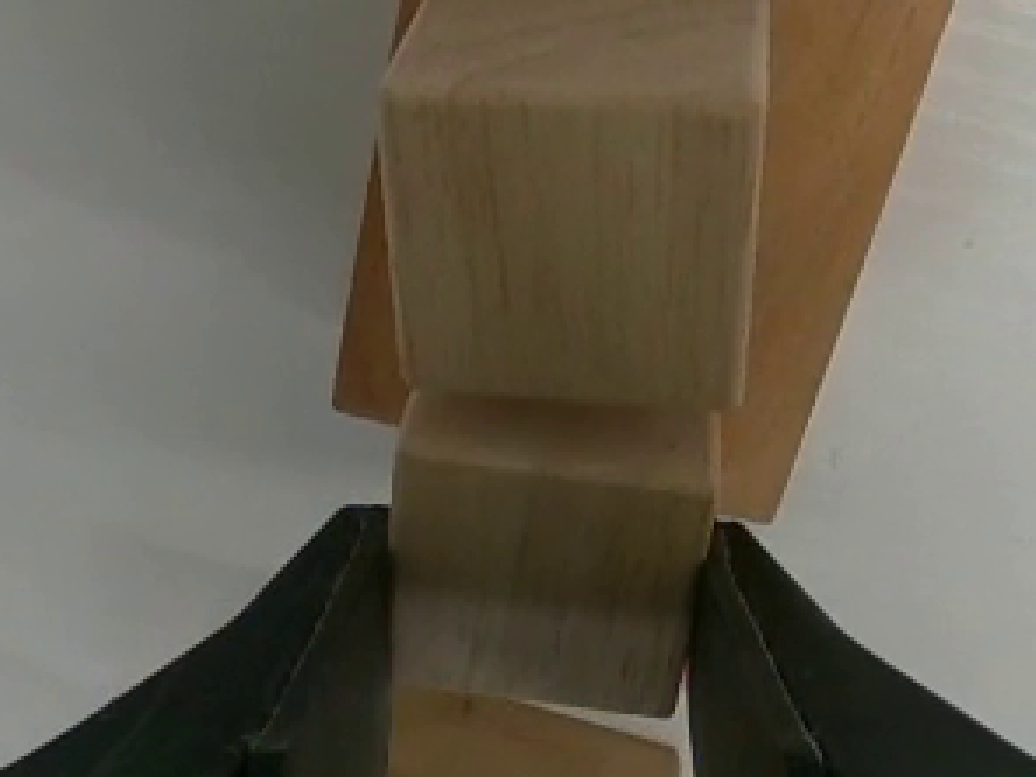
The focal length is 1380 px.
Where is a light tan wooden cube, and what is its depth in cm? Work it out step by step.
Pixel: (537, 551)
Endpoints: (392, 541), (695, 567)
Size in pixels = sqrt((695 - 392)**2 + (567 - 541)**2) = 304 px
True size ~ 2.8 cm
Distance = focal length * true size / size in pixels = 1380 * 2.8 / 304 = 12.7 cm
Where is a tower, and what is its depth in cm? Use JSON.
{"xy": [572, 183], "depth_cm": 10.7}
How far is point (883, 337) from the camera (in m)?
0.162
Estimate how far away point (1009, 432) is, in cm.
16.8
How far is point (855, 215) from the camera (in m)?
0.138
